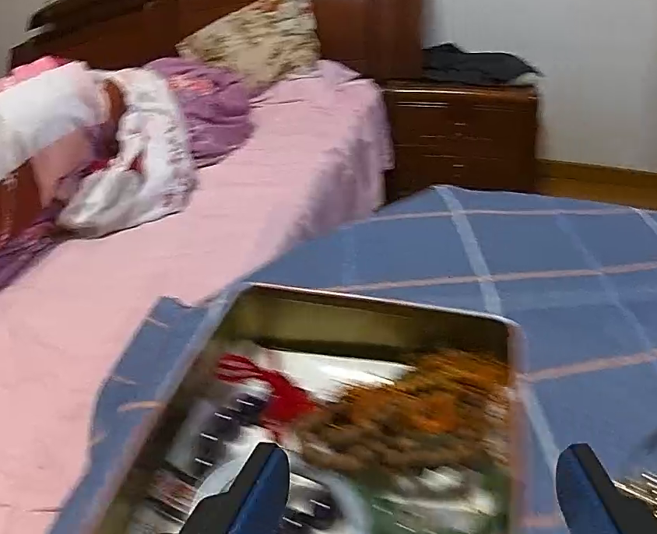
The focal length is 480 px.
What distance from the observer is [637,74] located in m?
1.604

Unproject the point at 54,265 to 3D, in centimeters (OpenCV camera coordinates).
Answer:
(-48.4, -1.8, 74.5)

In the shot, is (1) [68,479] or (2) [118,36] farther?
(2) [118,36]

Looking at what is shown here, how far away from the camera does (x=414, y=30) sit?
1542 millimetres

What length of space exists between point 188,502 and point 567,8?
204.2cm

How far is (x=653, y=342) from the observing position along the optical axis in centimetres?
25.2

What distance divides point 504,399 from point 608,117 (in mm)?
2036

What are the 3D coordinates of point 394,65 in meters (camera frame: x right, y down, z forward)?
(0.207, -0.726, 1.609)

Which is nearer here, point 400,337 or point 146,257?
point 400,337

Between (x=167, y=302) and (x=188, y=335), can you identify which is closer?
(x=188, y=335)

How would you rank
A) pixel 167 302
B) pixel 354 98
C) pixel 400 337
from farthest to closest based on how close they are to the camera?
pixel 354 98 > pixel 167 302 > pixel 400 337

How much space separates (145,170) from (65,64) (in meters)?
0.319

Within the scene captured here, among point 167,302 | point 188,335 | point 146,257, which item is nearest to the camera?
point 188,335

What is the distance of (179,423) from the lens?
0.684ft

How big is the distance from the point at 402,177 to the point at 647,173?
117.4 centimetres

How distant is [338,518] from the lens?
17.9 cm

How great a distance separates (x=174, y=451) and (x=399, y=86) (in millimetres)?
1575

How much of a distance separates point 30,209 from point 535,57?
1.817 meters

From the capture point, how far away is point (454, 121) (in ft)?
5.056

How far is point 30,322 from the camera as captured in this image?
60.6 centimetres

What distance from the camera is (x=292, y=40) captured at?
151.0cm

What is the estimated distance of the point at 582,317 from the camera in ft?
0.916

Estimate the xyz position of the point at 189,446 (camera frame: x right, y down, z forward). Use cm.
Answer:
(-6.8, 8.1, 20.9)
